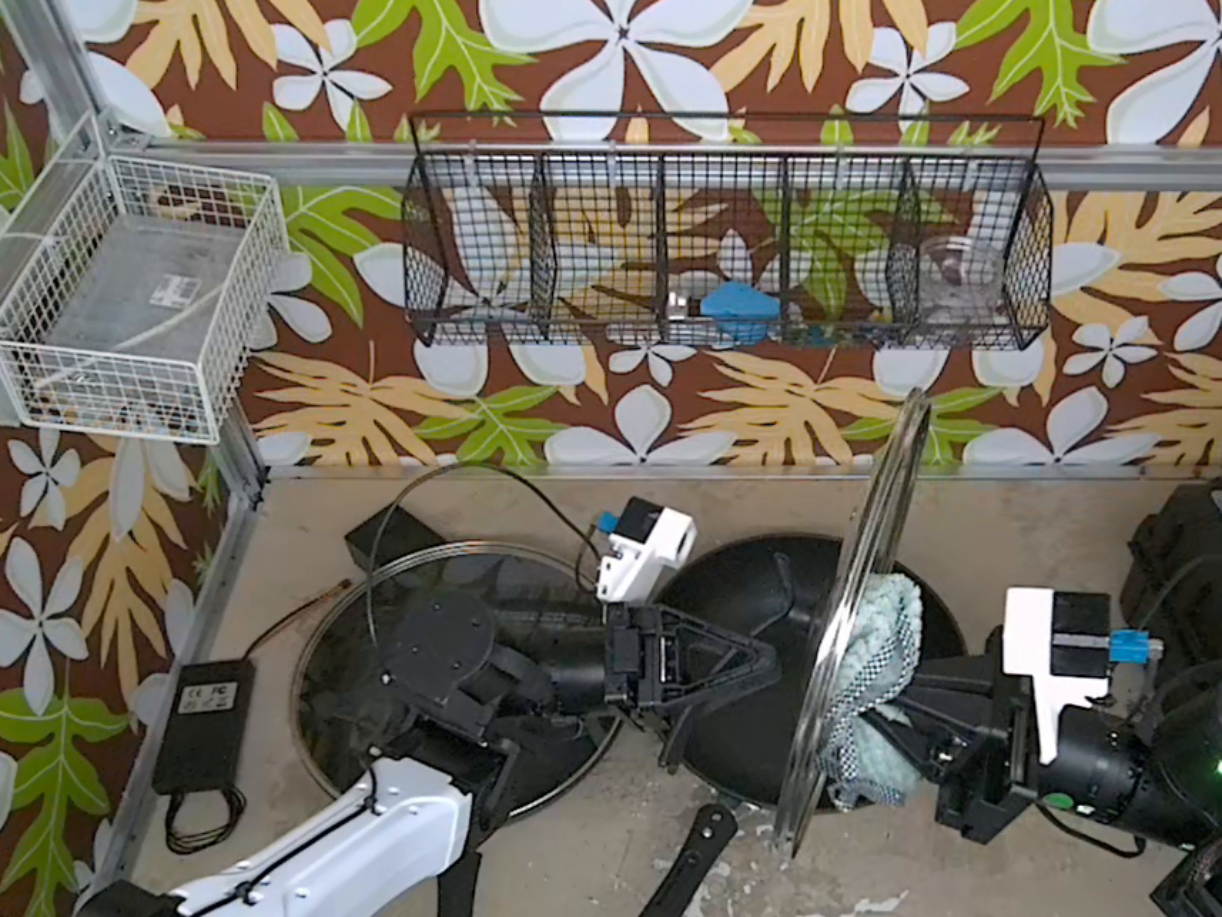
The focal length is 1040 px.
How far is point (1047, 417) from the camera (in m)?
1.217
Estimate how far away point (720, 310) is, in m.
0.967
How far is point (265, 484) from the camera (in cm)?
125.1
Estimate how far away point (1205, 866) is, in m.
0.516
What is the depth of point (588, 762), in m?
0.897
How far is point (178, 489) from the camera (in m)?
1.127
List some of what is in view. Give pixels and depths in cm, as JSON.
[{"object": "white wire basket", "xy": [134, 300], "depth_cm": 87.3}, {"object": "black wire basket", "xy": [672, 234], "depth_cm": 99.2}, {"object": "black power adapter", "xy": [207, 730], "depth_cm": 100.0}]
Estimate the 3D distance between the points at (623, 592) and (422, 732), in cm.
15.6
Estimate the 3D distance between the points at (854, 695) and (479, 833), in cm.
26.6
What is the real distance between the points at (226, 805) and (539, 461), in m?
0.523
